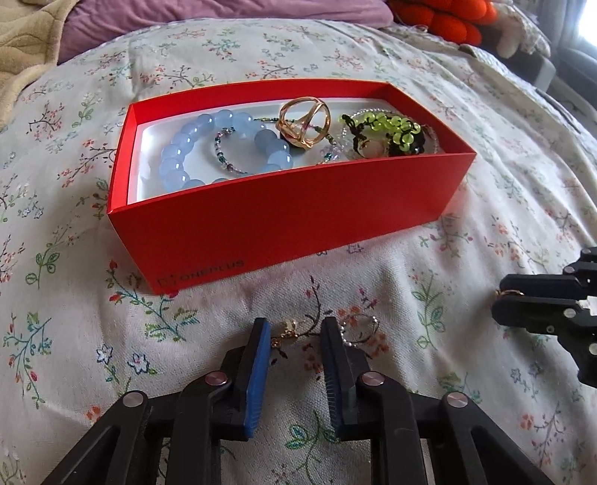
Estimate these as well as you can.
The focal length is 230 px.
[INFO] the spot at (130, 253) observed depth: 8.9 cm
[INFO] measured depth of the spot at (229, 450): 8.3 cm
[INFO] the spot at (89, 278) z-depth: 10.7 cm
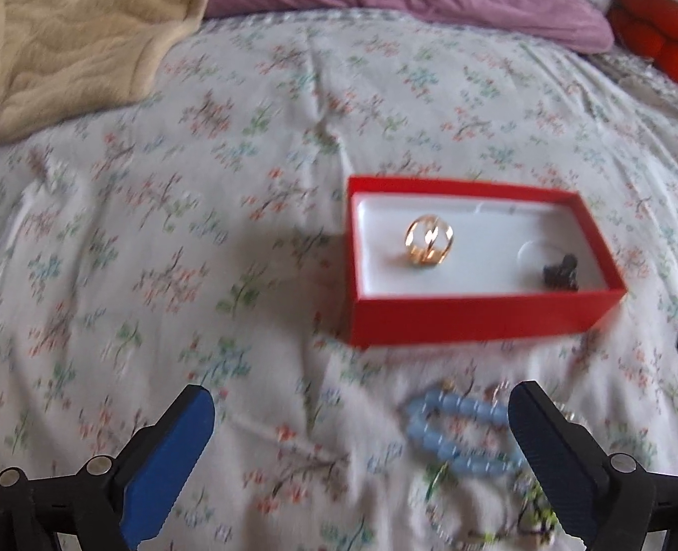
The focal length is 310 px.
[INFO] the spot at (504, 421) observed depth: 19.4 cm
[INFO] measured depth of the spot at (412, 97): 34.8 cm
[INFO] the spot at (88, 181) z-depth: 32.1 cm
